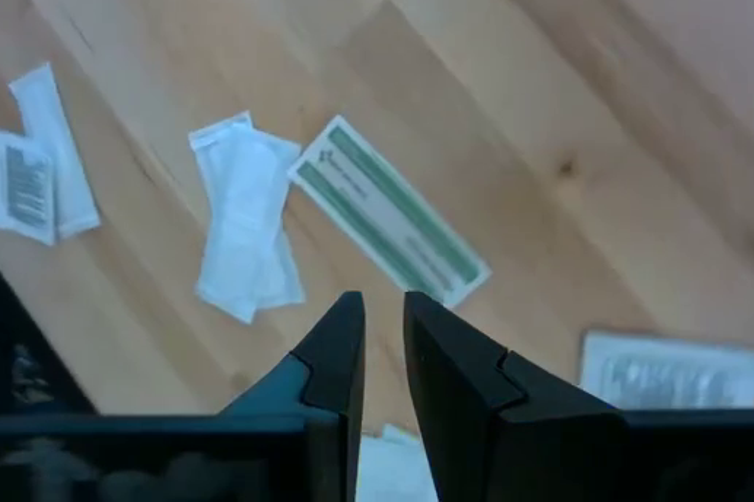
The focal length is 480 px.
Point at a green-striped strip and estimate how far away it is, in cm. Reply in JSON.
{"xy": [435, 237], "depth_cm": 19.2}
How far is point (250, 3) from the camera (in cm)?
20.1
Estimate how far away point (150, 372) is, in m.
0.26
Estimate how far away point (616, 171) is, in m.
0.17
